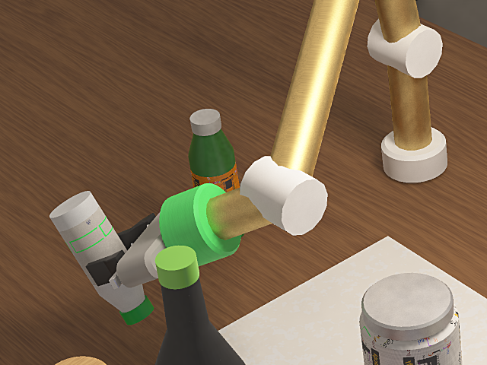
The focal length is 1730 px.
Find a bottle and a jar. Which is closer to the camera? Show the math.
Bottle: pixel (96, 245), depth ~ 157.7 cm
Jar: pixel (410, 322), depth ~ 140.4 cm
Comparison: 140.4 < 157.7
Closer to the camera: jar
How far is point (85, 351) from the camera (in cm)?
165.6
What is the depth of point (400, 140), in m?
1.807
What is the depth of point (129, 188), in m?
1.882
